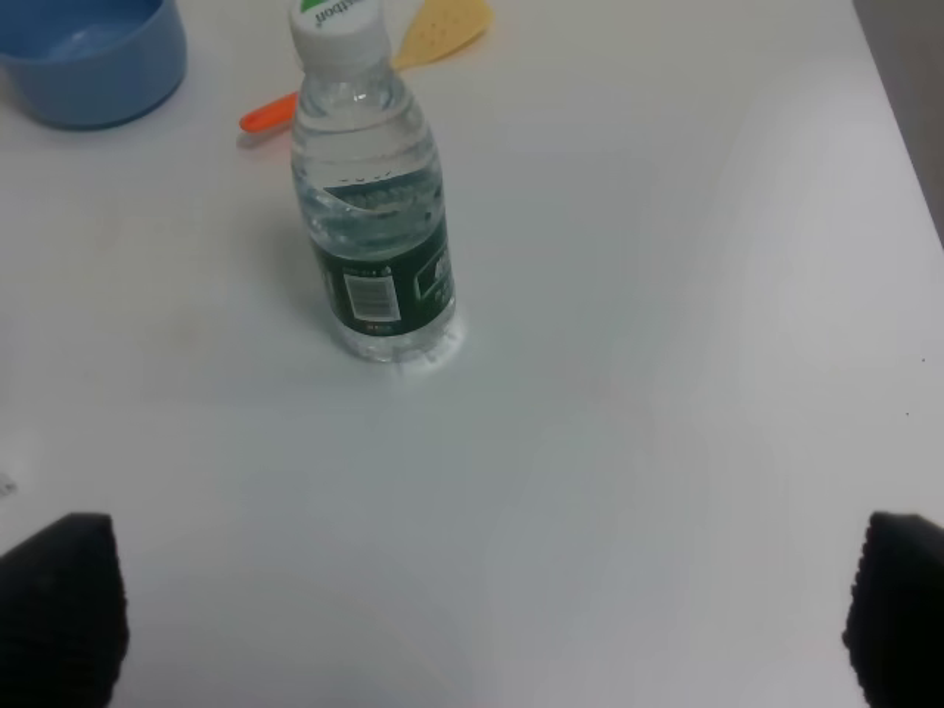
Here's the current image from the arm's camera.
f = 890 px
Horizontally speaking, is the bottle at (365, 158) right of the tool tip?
no

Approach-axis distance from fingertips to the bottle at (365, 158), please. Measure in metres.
0.237

